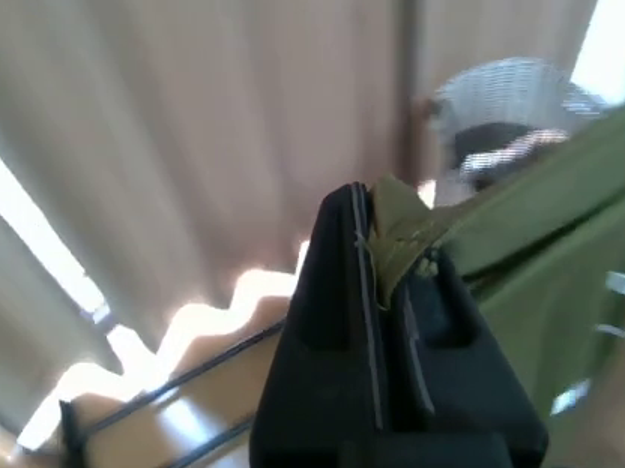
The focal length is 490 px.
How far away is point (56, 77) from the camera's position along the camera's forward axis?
67.9 cm

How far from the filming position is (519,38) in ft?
3.76

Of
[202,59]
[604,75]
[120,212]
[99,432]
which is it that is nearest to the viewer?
[202,59]

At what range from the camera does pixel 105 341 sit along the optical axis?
104.1cm

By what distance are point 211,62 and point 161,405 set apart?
72.0 centimetres

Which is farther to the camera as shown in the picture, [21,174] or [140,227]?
[140,227]

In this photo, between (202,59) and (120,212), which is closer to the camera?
(202,59)

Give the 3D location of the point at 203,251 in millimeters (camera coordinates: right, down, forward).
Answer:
(-220, 33, 1012)

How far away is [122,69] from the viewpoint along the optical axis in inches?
27.40

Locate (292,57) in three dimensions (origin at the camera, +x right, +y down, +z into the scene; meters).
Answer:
(-0.035, -0.307, 0.850)

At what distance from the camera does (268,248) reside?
3.699 feet

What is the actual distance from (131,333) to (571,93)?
40.83 inches

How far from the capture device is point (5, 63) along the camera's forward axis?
0.64 meters

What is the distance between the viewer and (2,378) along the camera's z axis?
0.97m

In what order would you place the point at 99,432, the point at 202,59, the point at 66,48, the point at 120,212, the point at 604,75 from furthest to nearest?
1. the point at 604,75
2. the point at 99,432
3. the point at 120,212
4. the point at 202,59
5. the point at 66,48

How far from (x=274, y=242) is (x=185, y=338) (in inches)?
11.96

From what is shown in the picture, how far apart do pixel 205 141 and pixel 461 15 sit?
1.920 feet

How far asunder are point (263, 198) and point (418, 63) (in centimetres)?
42.6

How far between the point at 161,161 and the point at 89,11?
0.847 feet

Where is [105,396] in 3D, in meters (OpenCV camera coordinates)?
(-0.447, 0.352, 1.092)

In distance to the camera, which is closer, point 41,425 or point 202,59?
point 202,59

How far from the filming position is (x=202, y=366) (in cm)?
111.2

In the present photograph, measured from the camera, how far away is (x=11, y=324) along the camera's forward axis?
94.0 cm
